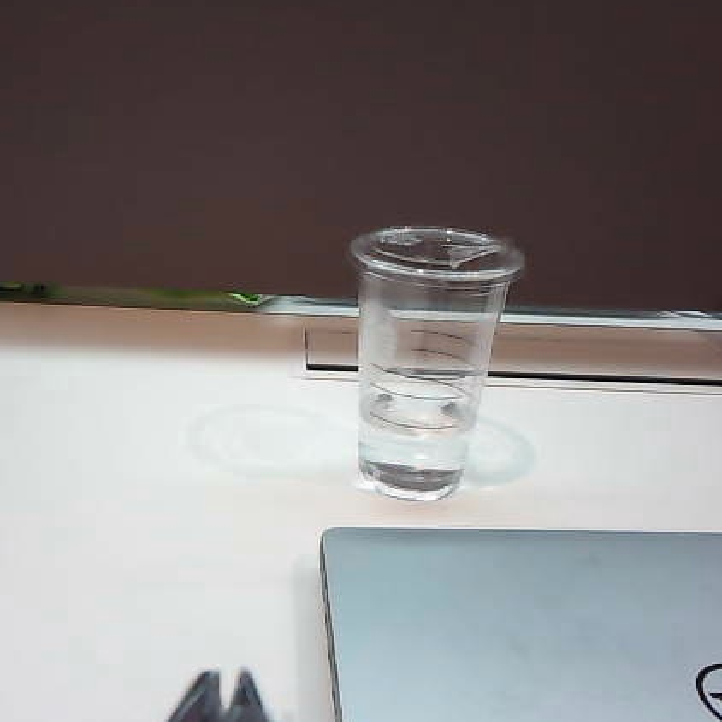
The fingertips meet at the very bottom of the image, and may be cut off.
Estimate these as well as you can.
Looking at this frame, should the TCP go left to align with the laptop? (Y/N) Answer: N
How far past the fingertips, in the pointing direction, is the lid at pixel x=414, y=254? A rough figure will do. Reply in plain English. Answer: Only counting the approach direction, the lid at pixel x=414, y=254 is forward of the fingertip plane by 13 in.
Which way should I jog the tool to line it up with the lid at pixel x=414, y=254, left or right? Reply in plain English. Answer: To reach the lid at pixel x=414, y=254, the hand has to go right.
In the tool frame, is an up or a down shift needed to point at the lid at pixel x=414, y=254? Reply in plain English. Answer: For pointing at the lid at pixel x=414, y=254, the required vertical shift in gripper coordinates is down.
